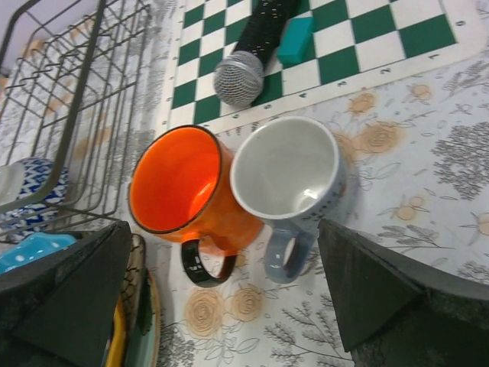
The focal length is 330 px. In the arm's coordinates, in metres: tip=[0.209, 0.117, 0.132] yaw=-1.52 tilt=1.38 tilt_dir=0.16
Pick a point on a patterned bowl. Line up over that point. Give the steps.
Patterned bowl: pixel (18, 179)
Where the gripper would land: (278, 260)
Error right in the image ≈ -0.319 m
Error up in the image ≈ 0.139 m
Image right, in the arm's axes = (cos(yaw), sin(yaw)) = (cos(-1.52), sin(-1.52)) = (0.051, -0.999)
Image up, in the arm's axes = (-sin(yaw), cos(yaw)) = (0.999, 0.051)
Move = error right × image right + error up × image up = -0.319 × (0.051, -0.999) + 0.139 × (0.999, 0.051) = (0.123, 0.326) m
Goal = tip + move = (0.209, 0.117) + (0.123, 0.326) = (0.332, 0.443) m
Distance to move = √(0.123² + 0.326²) = 0.348 m
Already lined up (within 0.02 m)? 0.348 ≥ 0.02, so no
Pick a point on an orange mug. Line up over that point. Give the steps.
Orange mug: pixel (185, 208)
Where the gripper would land: (278, 260)
Error right in the image ≈ -0.108 m
Error up in the image ≈ 0.077 m
Image right, in the arm's axes = (cos(yaw), sin(yaw)) = (cos(-1.52), sin(-1.52)) = (0.051, -0.999)
Image up, in the arm's axes = (-sin(yaw), cos(yaw)) = (0.999, 0.051)
Move = error right × image right + error up × image up = -0.108 × (0.051, -0.999) + 0.077 × (0.999, 0.051) = (0.071, 0.112) m
Goal = tip + move = (0.209, 0.117) + (0.071, 0.112) = (0.280, 0.229) m
Distance to move = √(0.071² + 0.112²) = 0.133 m
Already lined up (within 0.02 m)? 0.133 ≥ 0.02, so no
